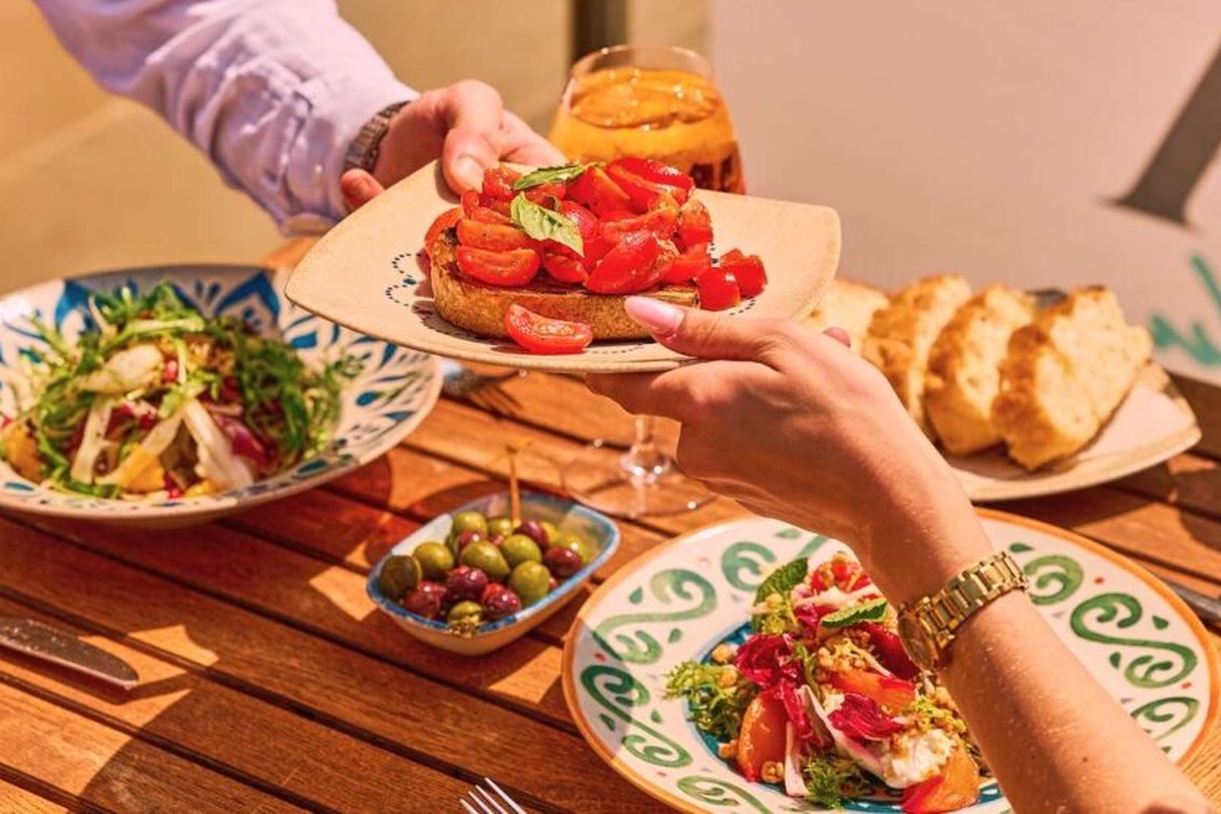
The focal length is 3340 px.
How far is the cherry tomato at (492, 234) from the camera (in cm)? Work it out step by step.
Opposite edges: (455, 231), (529, 243)
Real size ≈ 3.1 cm
Size in the image = √((529 − 455)² + (243 − 231)²) = 75 px
Depth = focal length × real size ÷ size in the image = 3340 × 3.1 ÷ 75 = 138.1 cm
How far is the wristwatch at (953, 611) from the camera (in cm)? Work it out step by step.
Opposite edges: (905, 649), (1022, 571)
Real size ≈ 5.5 cm
Size in the image = √((1022 − 905)² + (649 − 571)²) = 141 px
Depth = focal length × real size ÷ size in the image = 3340 × 5.5 ÷ 141 = 130.3 cm
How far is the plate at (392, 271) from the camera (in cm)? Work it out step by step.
Opposite edges: (306, 252), (820, 300)
Real size ≈ 22.5 cm
Size in the image = √((820 − 306)² + (300 − 252)²) = 516 px
Depth = focal length × real size ÷ size in the image = 3340 × 22.5 ÷ 516 = 145.6 cm
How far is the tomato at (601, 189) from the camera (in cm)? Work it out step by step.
Opposite edges: (581, 173), (632, 216)
Real size ≈ 2.9 cm
Size in the image = √((632 − 581)² + (216 − 173)²) = 67 px
Depth = focal length × real size ÷ size in the image = 3340 × 2.9 ÷ 67 = 144.6 cm
